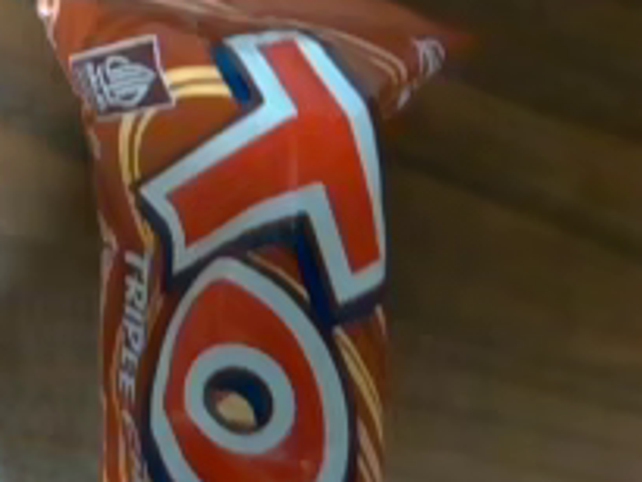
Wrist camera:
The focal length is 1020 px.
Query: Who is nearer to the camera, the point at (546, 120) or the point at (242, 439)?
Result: The point at (242, 439) is in front.
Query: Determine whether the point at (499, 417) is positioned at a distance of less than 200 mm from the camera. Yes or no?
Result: yes
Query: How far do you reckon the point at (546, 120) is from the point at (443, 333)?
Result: Estimated: 32 mm.
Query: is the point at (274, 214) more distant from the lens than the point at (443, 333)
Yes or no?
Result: no
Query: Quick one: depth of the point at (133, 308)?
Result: 116 mm or so.
